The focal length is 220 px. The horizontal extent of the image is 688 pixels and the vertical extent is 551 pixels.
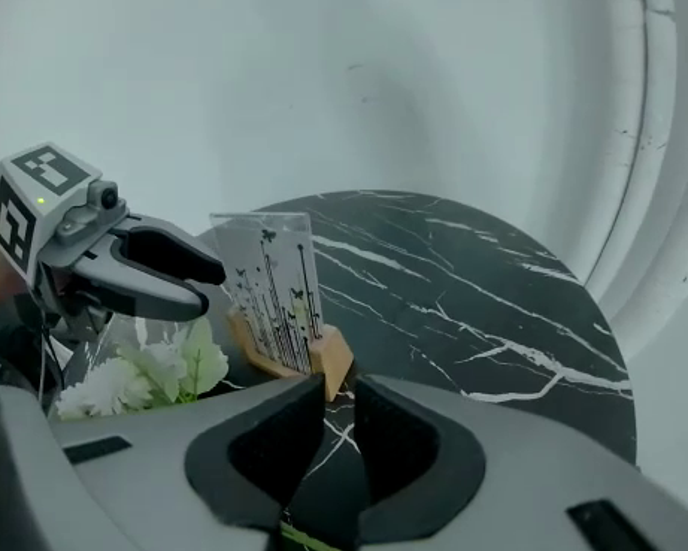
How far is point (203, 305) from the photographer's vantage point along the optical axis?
0.488ft

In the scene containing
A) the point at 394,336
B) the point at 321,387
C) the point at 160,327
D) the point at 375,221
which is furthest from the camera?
the point at 375,221

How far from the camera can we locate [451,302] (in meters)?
0.225

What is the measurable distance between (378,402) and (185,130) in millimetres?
702

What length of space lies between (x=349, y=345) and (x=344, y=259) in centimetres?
14.4

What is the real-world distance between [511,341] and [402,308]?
11.0 centimetres

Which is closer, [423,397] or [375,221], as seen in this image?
[423,397]

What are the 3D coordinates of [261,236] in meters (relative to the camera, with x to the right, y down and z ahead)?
(-0.051, -0.024, 0.134)

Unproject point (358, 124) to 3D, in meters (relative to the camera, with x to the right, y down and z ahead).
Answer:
(0.035, -0.344, 0.456)

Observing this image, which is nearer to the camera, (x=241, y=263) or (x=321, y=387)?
(x=321, y=387)

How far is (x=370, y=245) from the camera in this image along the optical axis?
33.5 centimetres

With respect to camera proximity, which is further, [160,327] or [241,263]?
[160,327]

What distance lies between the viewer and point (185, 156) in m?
0.490

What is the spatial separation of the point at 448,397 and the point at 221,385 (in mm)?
199

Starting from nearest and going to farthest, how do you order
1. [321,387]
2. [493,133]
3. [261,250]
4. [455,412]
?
[455,412]
[321,387]
[261,250]
[493,133]

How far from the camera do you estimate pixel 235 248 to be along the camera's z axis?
14.3 centimetres

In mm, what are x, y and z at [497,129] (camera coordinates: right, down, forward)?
(379, -357, 430)

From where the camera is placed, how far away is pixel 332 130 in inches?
18.38

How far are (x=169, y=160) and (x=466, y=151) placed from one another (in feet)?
2.596

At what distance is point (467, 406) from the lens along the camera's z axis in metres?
0.070

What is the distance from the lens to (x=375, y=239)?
13.67 inches

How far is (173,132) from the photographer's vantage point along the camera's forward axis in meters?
0.447

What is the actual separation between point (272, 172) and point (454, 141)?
1.508ft
